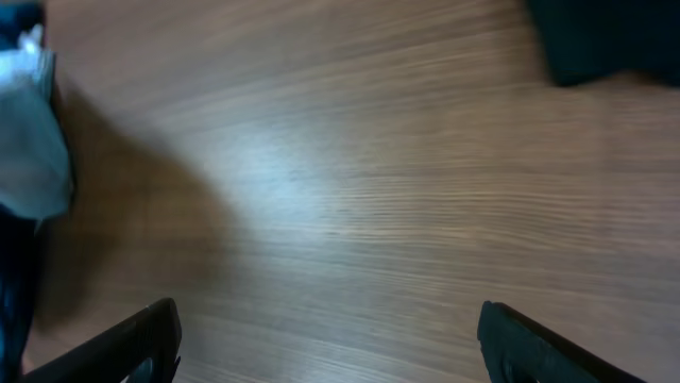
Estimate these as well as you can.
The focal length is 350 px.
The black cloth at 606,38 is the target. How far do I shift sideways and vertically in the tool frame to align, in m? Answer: Shift 0.153 m to the right and 0.069 m up.
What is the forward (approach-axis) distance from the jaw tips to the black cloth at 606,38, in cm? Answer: 14.2 cm forward.
